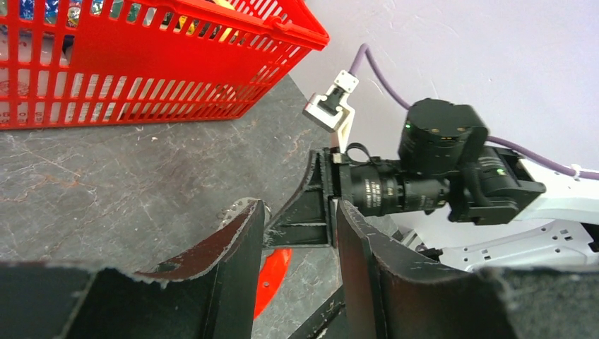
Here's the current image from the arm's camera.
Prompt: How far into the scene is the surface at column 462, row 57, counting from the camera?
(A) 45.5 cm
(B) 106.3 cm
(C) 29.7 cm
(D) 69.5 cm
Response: D

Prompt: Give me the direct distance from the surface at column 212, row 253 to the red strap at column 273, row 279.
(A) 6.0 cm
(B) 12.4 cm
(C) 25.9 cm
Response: C

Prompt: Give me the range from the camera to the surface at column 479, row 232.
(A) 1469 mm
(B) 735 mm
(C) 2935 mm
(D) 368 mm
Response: B

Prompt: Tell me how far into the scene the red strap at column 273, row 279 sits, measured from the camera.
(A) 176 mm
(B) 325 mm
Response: B

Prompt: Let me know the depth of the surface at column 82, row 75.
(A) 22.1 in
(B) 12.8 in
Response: B

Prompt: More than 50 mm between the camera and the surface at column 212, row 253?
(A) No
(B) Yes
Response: B

